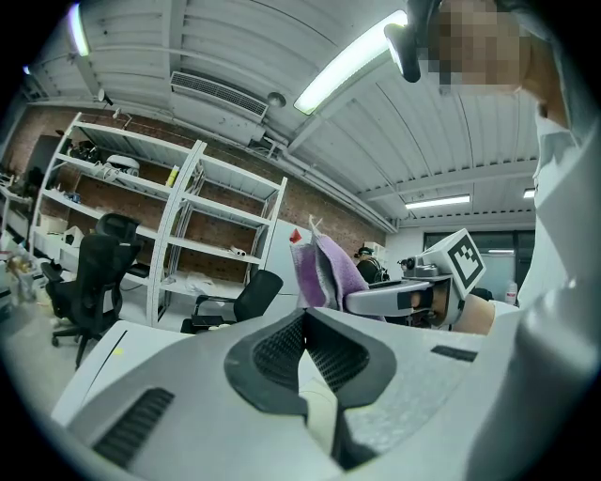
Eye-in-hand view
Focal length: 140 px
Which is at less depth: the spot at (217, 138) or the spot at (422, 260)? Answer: The spot at (422, 260)
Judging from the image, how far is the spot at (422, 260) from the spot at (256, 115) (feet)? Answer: 6.6 ft
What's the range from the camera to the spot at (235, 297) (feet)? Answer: 4.3 ft
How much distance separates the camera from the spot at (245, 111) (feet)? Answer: 4.2 ft
